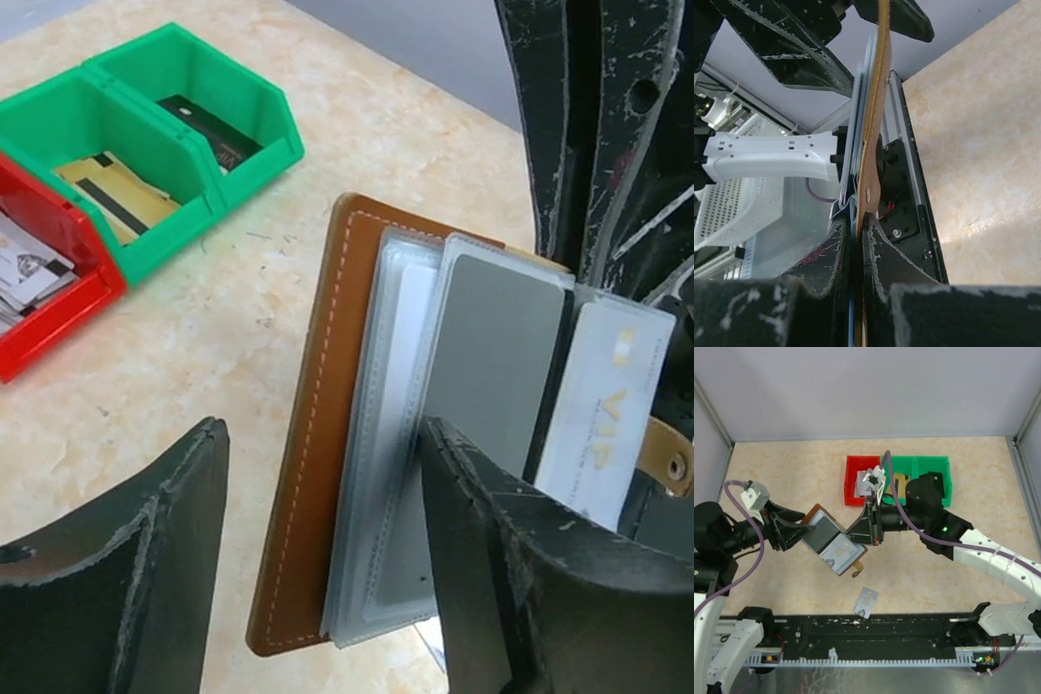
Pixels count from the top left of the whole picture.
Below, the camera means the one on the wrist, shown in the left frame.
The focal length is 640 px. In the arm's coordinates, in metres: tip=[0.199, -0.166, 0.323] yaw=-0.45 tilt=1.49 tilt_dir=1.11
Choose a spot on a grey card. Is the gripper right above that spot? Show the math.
Grey card: at (493, 367)
Spot straight below the gripper: (324, 433)
Error right in the image ≈ 0.041 m
Error up in the image ≈ 0.016 m
Image right, in the arm's axes = (cos(yaw), sin(yaw)) = (cos(-0.45), sin(-0.45)) = (0.900, -0.435)
Image up, in the arm's axes = (-sin(yaw), cos(yaw)) = (0.435, 0.900)
Move = error right · image right + error up · image up = 0.041 · (0.900, -0.435) + 0.016 · (0.435, 0.900) = (0.044, -0.003) m
Goal = tip + move = (0.199, -0.166) + (0.044, -0.003) = (0.243, -0.169) m
Distance to move = √(0.044² + (-0.003)²) = 0.044 m
Lined up (within 0.02 m)? 0.044 ≥ 0.02, so no
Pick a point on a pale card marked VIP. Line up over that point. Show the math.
Pale card marked VIP: at (604, 410)
Spot straight below the gripper: (324, 433)
Error right in the image ≈ 0.085 m
Error up in the image ≈ 0.022 m
Image right, in the arm's axes = (cos(yaw), sin(yaw)) = (cos(-0.45), sin(-0.45)) = (0.900, -0.435)
Image up, in the arm's axes = (-sin(yaw), cos(yaw)) = (0.435, 0.900)
Move = error right · image right + error up · image up = 0.085 · (0.900, -0.435) + 0.022 · (0.435, 0.900) = (0.086, -0.017) m
Goal = tip + move = (0.199, -0.166) + (0.086, -0.017) = (0.285, -0.183) m
Distance to move = √(0.086² + (-0.017)²) = 0.088 m
Lined up before moving (within 0.02 m)? 0.088 ≥ 0.02, so no
